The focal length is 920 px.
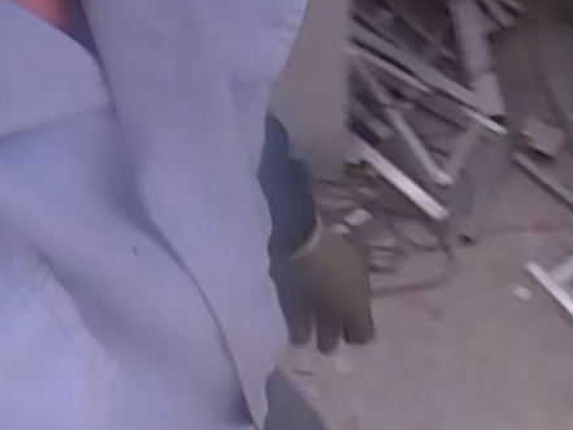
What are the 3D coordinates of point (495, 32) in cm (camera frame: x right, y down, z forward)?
(52.8, -46.1, 230.5)

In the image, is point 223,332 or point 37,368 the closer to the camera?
point 37,368

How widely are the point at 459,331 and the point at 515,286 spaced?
0.17 meters

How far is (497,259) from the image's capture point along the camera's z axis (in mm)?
1905

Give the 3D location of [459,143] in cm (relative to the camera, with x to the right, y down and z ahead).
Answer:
(40.1, -16.6, 211.5)

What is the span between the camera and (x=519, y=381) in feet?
5.71

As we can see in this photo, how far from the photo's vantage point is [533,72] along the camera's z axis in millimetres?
2238

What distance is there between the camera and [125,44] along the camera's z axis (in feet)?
0.81

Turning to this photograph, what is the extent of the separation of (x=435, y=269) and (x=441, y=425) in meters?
0.35

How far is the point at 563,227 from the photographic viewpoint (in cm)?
195.2

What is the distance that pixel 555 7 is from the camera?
229.7 cm

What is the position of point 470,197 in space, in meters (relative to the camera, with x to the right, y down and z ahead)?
(0.409, -0.039, 2.024)

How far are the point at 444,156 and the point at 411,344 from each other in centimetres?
48.3

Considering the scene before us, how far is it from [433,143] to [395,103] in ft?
0.45

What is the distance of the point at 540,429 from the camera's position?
5.486 ft

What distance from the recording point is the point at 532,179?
6.754 ft

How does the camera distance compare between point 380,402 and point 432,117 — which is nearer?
point 380,402

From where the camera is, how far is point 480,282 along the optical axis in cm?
187.6

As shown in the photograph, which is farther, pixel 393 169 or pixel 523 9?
pixel 523 9

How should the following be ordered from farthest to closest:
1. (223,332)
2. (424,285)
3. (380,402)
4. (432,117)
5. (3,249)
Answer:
(432,117)
(424,285)
(380,402)
(223,332)
(3,249)

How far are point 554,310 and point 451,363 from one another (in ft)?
0.82

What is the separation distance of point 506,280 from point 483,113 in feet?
1.56

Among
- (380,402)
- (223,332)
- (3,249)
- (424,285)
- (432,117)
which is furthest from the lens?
(432,117)
